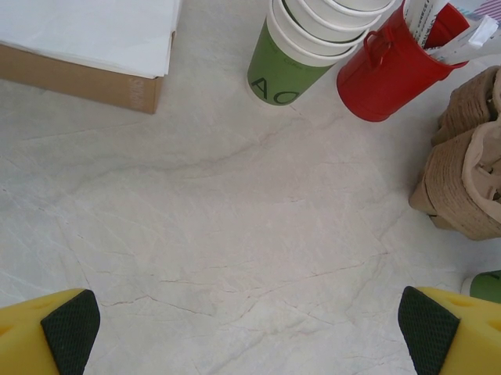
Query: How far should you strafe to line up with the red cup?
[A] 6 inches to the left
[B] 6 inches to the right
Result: B
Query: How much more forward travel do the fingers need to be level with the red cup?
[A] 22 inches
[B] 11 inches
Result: B
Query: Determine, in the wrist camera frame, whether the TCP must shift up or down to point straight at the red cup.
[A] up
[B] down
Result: A
